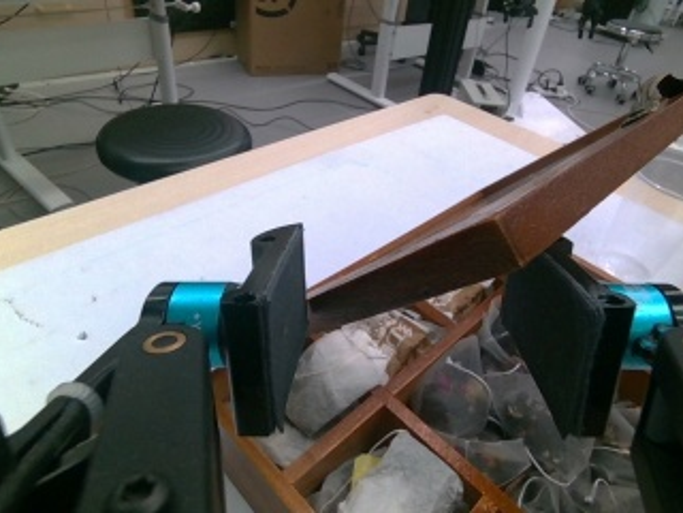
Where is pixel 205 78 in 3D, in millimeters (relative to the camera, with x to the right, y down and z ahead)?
(-668, -884, 2325)

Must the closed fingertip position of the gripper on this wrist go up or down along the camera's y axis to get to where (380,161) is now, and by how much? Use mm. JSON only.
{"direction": "up", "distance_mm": 108}

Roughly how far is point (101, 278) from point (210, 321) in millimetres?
294

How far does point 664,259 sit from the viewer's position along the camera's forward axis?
38.8cm

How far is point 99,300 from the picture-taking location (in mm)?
321

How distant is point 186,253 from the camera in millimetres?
367

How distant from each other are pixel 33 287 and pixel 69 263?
29 millimetres

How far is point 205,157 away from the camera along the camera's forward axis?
0.944 m

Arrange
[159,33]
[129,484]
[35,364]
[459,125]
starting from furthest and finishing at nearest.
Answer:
[159,33], [459,125], [35,364], [129,484]

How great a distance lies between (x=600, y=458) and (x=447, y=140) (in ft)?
1.423

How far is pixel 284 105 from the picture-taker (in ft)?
7.117

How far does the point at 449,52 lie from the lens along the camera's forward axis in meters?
1.378

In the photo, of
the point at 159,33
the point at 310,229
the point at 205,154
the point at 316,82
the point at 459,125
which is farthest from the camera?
the point at 316,82

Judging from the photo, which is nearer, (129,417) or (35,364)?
(129,417)

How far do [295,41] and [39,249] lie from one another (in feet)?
7.671

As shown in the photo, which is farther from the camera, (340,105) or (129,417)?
(340,105)

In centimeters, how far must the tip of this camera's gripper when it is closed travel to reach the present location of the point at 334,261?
26.5

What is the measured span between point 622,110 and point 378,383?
3.063 metres

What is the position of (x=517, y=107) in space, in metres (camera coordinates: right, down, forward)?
(0.870, -0.733, 2.238)

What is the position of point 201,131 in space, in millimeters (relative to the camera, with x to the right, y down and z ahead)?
(-300, -270, 1014)

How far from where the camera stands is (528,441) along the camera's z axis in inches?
8.48

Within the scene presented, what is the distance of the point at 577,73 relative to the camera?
299.8 cm

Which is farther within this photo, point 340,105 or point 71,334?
point 340,105

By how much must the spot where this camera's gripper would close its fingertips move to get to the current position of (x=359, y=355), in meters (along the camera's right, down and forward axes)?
(-0.006, 0.048, 0.124)

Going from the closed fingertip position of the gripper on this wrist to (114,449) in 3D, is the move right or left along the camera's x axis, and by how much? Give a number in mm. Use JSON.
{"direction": "left", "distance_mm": 41}

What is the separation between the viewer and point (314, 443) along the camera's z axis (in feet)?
0.661

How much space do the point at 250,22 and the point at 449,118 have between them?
6.475 feet
